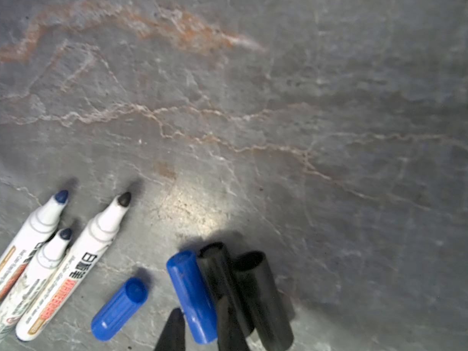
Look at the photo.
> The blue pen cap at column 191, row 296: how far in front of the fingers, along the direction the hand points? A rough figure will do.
1 cm.
